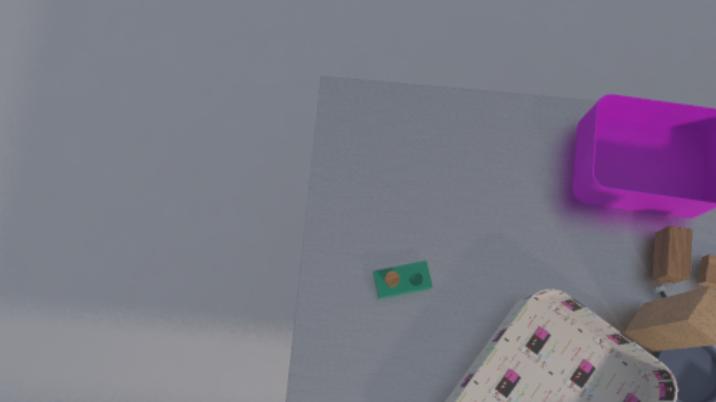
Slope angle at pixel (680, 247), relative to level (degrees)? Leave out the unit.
0
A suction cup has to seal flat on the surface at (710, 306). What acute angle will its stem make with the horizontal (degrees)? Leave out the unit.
90
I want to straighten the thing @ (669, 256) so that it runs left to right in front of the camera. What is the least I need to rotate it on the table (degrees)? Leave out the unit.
81
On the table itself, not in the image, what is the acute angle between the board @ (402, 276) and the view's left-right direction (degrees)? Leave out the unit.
12
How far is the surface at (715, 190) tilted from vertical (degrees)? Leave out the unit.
0
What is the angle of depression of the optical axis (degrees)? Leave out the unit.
73
